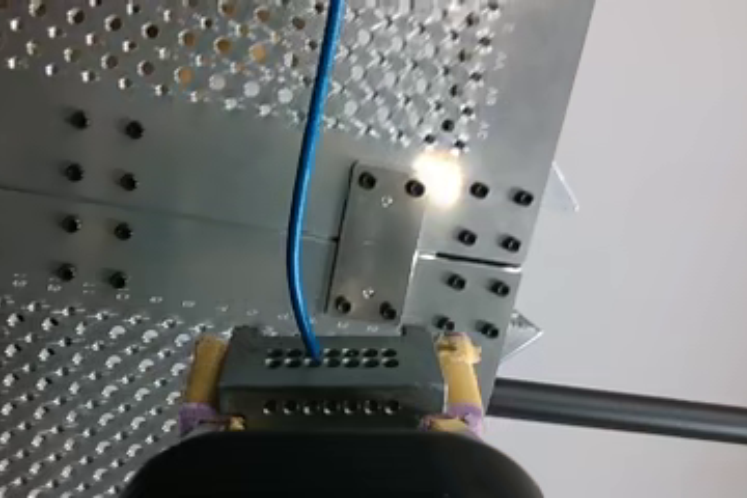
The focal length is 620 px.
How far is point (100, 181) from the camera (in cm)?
36.7
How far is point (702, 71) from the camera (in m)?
0.403
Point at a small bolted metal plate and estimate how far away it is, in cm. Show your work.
Position in the image: (376, 250)
Opposite edges: (362, 320), (391, 172)
Apparent size = sqrt((391 - 362)^2 + (320 - 172)^2) = 151 px
Real size ≈ 9.6 cm
Distance from the camera = focal length * real size / apparent size = 620 * 9.6 / 151 = 39.4 cm
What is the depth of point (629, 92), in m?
0.405
